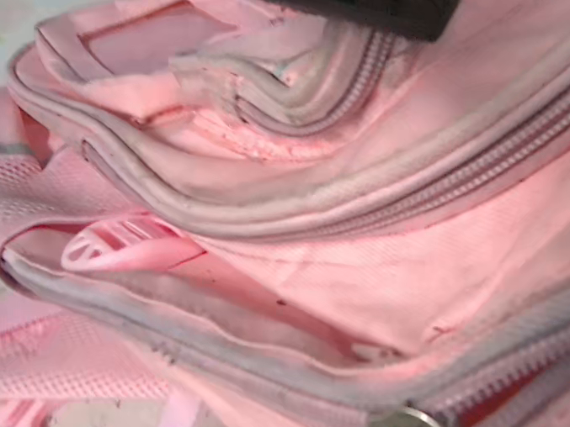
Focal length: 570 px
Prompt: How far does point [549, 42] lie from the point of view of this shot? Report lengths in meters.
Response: Point [549, 42] sits about 0.124 meters away.

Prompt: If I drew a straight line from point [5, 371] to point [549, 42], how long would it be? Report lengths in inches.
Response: Around 10.2 inches.

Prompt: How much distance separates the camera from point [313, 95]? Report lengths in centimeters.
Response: Roughly 15.1 centimeters from the viewpoint.

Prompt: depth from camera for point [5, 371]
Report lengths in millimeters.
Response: It's about 280 millimeters away.

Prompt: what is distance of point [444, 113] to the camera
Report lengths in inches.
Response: That's 5.2 inches.

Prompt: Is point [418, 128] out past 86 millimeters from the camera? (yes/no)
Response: yes

